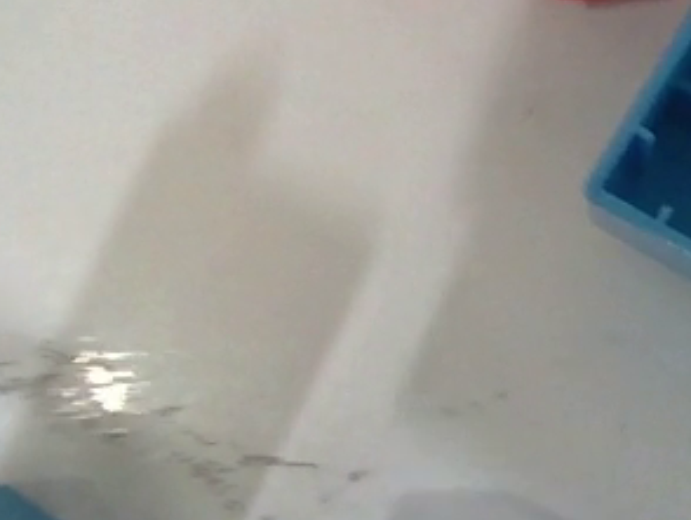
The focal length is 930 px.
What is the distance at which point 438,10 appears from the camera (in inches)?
4.56

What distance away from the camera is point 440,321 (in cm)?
11.2

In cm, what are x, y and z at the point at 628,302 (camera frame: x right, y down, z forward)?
(3.3, 0.5, 10.6)

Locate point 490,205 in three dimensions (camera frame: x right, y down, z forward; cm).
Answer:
(1.8, -0.7, 11.2)

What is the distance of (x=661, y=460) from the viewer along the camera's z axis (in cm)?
10.3

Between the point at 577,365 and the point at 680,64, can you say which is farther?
the point at 577,365

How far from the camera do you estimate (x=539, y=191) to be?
110mm

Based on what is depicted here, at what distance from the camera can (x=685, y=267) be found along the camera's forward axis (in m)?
0.093

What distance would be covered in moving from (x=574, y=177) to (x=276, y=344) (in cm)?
4.2

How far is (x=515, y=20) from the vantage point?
0.113 meters

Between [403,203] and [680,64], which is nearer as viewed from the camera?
[680,64]

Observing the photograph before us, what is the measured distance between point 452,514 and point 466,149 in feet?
0.145

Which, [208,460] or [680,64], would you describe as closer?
[680,64]

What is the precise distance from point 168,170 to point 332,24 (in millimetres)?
28

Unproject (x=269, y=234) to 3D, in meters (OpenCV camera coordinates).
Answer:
(-0.009, -0.003, 0.120)

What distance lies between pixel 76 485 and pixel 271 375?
0.031m

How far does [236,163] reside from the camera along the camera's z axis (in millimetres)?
122

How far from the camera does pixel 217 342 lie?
0.394 feet

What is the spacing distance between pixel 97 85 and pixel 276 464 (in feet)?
0.178

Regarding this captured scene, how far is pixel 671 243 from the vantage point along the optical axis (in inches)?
3.26

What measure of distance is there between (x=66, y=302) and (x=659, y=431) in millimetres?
78
